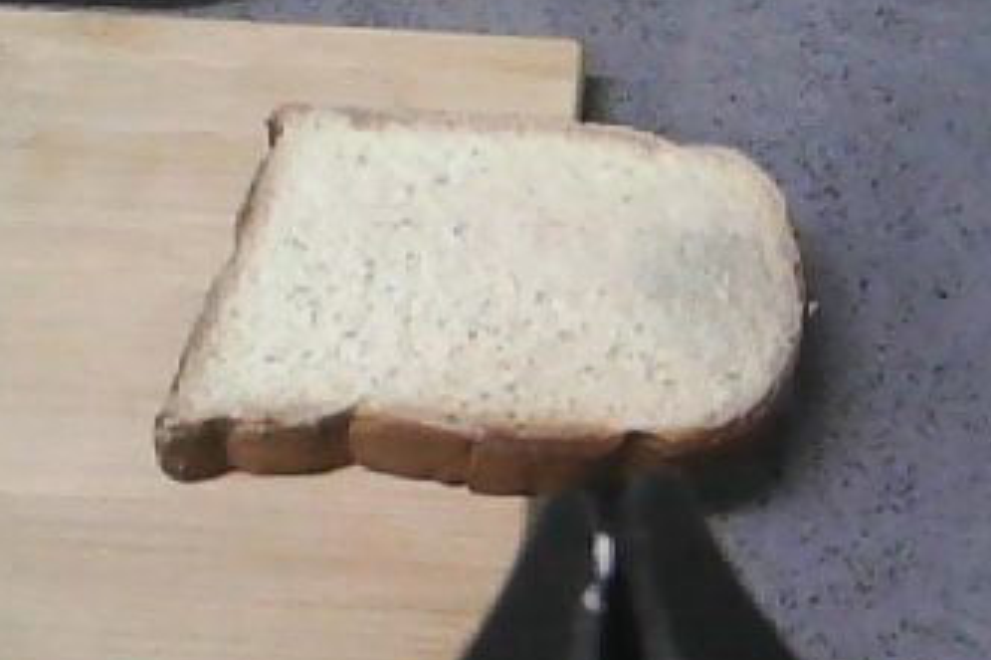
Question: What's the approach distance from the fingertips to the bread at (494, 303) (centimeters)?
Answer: Approx. 20.9 centimeters.

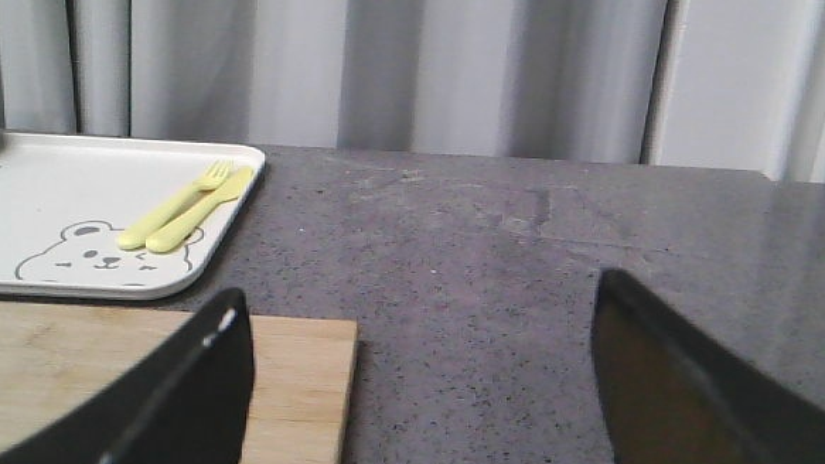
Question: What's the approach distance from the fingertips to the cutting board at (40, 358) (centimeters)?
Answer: Approx. 20.7 centimeters.

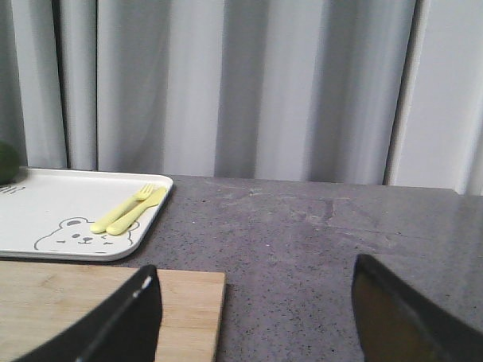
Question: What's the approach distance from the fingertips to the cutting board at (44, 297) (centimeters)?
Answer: Approx. 20.6 centimeters.

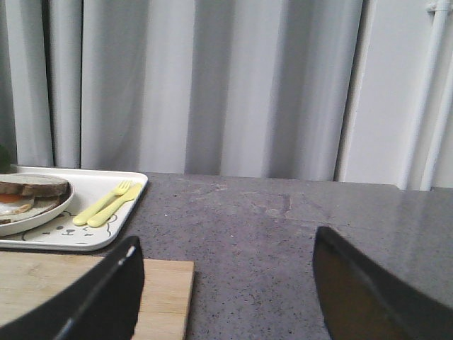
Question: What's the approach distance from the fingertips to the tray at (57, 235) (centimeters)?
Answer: Approx. 31.3 centimeters.

